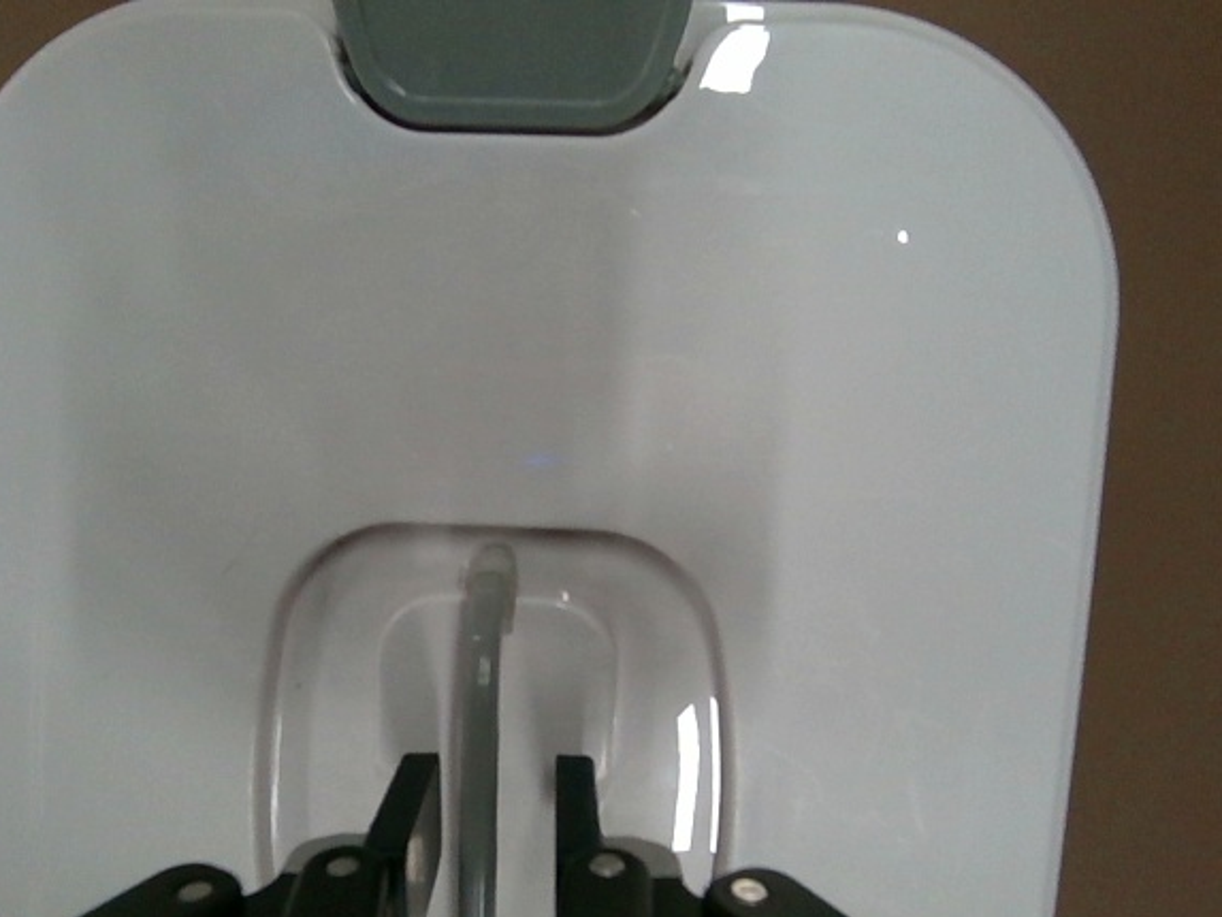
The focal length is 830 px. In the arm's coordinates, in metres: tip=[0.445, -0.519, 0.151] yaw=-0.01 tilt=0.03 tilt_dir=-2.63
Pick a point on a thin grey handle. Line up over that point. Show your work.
Thin grey handle: at (483, 728)
Spot straight below the gripper: (494, 833)
Gap right in the image: about -0.001 m
Gap up in the image: about 0.022 m
Image right, in the arm's axes = (cos(yaw), sin(yaw)) = (cos(-0.01), sin(-0.01)) = (1.000, -0.010)
Image up, in the arm's axes = (-sin(yaw), cos(yaw)) = (0.010, 1.000)
Move = gap right * image right + gap up * image up = -0.001 * (1.000, -0.010) + 0.022 * (0.010, 1.000) = (-0.001, 0.022) m
New position = tip + move = (0.445, -0.519) + (-0.001, 0.022) = (0.444, -0.497) m
Length of the move = sqrt((-0.001)^2 + 0.022^2) = 0.022 m
Lined up before moving (within 0.02 m)? 0.022 >= 0.02, so no
